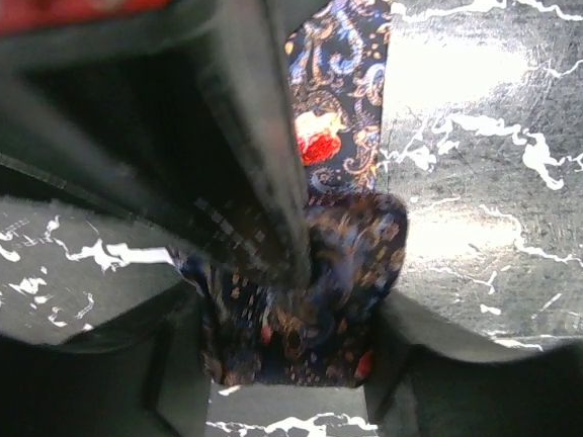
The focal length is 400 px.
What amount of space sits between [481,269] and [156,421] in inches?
5.19

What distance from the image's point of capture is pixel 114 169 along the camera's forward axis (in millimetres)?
73

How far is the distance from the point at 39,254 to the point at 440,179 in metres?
0.158

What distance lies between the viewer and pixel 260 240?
0.088m

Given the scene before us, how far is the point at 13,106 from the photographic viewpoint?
0.201ft

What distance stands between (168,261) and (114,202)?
79mm

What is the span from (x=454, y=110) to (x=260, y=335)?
100 mm

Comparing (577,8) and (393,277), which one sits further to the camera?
(577,8)

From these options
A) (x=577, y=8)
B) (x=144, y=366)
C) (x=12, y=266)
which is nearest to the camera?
(x=144, y=366)

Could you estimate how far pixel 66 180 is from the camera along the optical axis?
0.074 metres

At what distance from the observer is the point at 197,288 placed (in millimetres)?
108

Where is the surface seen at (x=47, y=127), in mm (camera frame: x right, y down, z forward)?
(-40, -15, 65)

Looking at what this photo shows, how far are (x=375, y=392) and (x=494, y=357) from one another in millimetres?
45

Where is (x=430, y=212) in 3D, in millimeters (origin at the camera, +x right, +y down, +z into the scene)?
(52, -2, 148)

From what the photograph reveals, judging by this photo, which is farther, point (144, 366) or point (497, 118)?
point (497, 118)

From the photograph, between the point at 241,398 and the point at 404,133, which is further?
the point at 241,398

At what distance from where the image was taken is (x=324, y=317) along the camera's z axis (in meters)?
0.101

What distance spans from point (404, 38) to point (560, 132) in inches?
2.58

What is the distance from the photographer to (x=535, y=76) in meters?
0.133

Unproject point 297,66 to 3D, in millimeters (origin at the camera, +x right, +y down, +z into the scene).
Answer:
(2, -51, 133)

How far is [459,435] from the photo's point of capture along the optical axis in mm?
57

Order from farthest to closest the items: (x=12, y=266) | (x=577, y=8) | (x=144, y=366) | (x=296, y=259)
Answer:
(x=12, y=266), (x=577, y=8), (x=296, y=259), (x=144, y=366)

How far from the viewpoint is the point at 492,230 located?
149 millimetres
